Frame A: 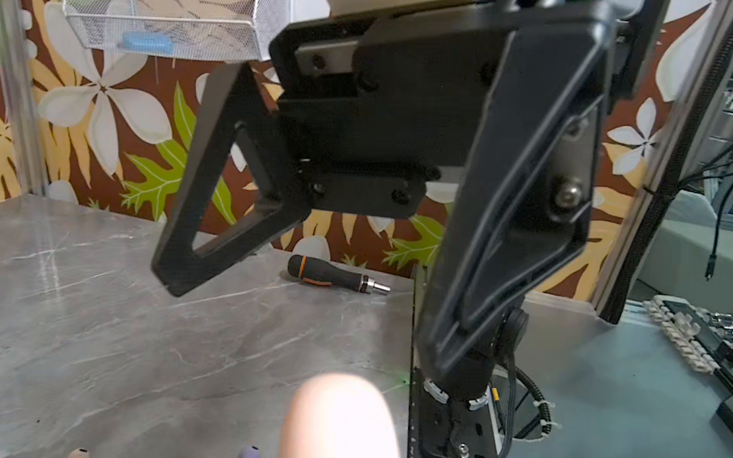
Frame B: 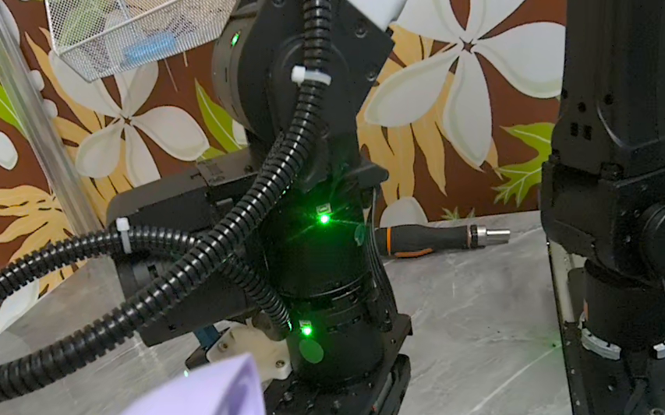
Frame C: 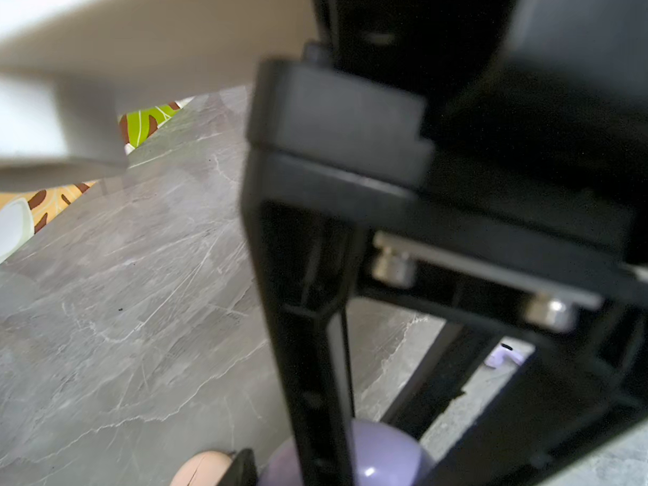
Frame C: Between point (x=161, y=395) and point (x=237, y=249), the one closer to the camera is point (x=161, y=395).
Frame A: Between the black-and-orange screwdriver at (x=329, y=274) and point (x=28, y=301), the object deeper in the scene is the black-and-orange screwdriver at (x=329, y=274).
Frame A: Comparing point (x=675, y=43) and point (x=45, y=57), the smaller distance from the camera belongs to point (x=675, y=43).
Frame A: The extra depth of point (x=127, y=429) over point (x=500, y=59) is 23.4cm.
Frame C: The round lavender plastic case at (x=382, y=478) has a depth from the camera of 7.1cm.
